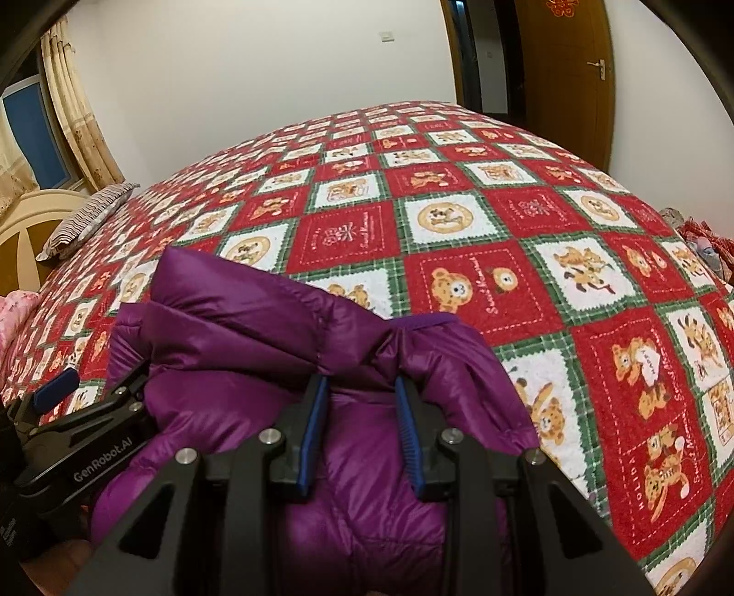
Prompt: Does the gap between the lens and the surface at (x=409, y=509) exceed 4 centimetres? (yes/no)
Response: yes

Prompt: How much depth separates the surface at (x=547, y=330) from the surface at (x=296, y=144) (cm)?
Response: 45.2 centimetres

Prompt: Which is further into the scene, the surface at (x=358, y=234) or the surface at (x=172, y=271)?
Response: the surface at (x=358, y=234)

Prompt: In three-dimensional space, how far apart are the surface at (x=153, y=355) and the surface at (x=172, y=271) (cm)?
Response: 4.1 centimetres

